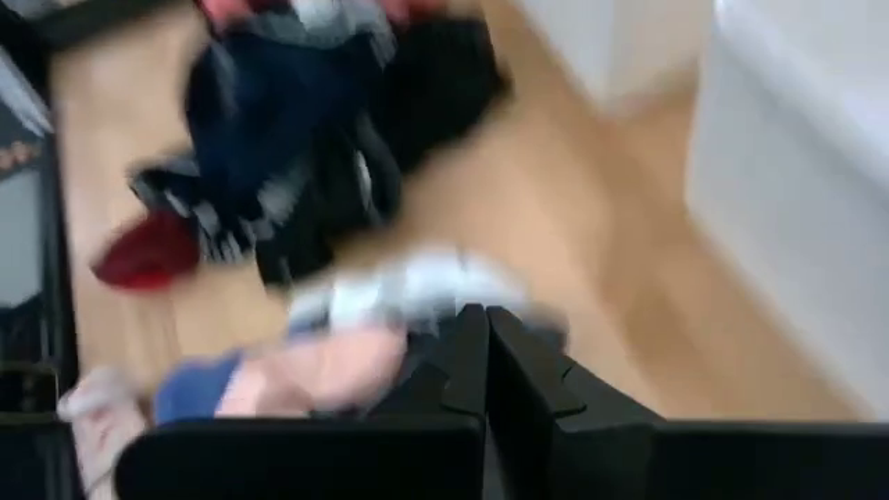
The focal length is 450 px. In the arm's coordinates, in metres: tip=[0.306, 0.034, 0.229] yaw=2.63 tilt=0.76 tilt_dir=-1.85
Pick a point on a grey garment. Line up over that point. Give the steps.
Grey garment: at (295, 35)
Spot straight below the gripper: (526, 393)
Offset right in the image ≈ -0.162 m
Offset up in the image ≈ 0.268 m
Image right, in the arm's axes = (cos(yaw), sin(yaw)) = (cos(2.63), sin(2.63)) = (-0.872, 0.490)
Image up, in the arm's axes = (-sin(yaw), cos(yaw)) = (-0.490, -0.872)
Move = offset right * image right + offset up * image up = -0.162 * (-0.872, 0.490) + 0.268 * (-0.490, -0.872) = (0.010, -0.313) m
Target = tip + move = (0.306, 0.034) + (0.010, -0.313) = (0.316, -0.279) m
Length of the move = sqrt(0.010^2 + (-0.313)^2) = 0.313 m
Lined up to begin with (within 0.02 m)? 0.313 >= 0.02, so no
